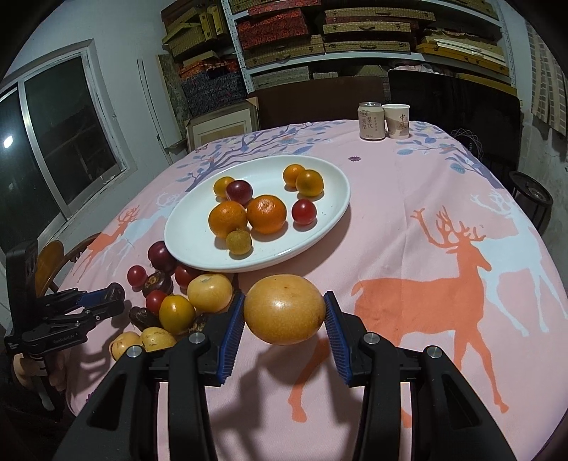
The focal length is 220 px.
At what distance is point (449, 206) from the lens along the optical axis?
0.23 m

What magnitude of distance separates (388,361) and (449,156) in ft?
1.41

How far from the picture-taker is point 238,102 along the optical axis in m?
1.29

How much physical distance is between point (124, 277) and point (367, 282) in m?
0.33

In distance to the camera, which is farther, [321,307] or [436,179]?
[436,179]

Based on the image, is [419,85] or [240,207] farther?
[419,85]

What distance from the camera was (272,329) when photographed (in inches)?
3.93

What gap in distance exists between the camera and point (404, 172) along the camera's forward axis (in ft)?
1.03

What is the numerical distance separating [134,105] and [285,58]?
1.08 meters

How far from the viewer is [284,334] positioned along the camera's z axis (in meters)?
0.10

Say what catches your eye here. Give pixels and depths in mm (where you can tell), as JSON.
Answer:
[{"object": "paper cup", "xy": [397, 121], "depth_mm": 408}, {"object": "round yellow fruit", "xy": [285, 309], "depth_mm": 101}, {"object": "white oval plate", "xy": [330, 213]}, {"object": "drink can", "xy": [372, 121], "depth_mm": 421}]

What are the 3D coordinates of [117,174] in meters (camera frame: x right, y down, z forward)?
(-1.160, -0.468, 1.132)

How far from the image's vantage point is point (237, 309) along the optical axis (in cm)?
10.2

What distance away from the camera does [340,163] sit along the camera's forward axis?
38.3 cm

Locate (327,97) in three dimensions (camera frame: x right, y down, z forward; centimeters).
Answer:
(26.3, -89.3, 112.3)

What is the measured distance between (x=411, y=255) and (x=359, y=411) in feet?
0.50

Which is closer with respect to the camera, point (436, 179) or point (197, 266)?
point (197, 266)

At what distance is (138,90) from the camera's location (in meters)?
1.01
